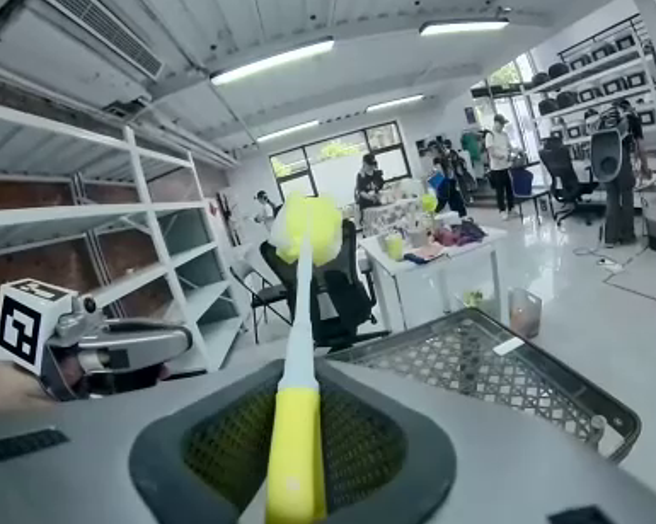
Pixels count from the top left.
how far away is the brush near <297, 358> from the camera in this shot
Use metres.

0.10 m.

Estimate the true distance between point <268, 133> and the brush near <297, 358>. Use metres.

4.76 m.

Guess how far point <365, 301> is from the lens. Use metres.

1.50 m.

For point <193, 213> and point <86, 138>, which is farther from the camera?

Point <193, 213>.

